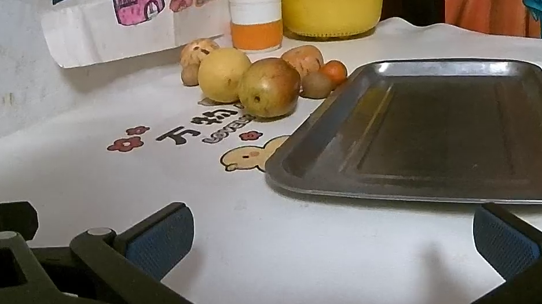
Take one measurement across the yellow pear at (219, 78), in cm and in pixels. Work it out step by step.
Actual span ~ 5.4 cm
Edges: (212, 100), (231, 47)
Apparent span = sqrt((231 - 212)**2 + (100 - 47)**2) = 56 px
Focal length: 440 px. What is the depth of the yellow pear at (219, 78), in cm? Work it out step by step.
Distance from the camera = focal length * actual span / apparent span = 440 * 5.4 / 56 = 42.4 cm
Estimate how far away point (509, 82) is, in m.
0.433
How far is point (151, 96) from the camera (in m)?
0.446
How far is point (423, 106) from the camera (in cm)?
38.2
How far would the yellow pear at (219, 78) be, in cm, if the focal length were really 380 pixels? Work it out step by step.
Distance from the camera = focal length * actual span / apparent span = 380 * 5.4 / 56 = 36.6 cm
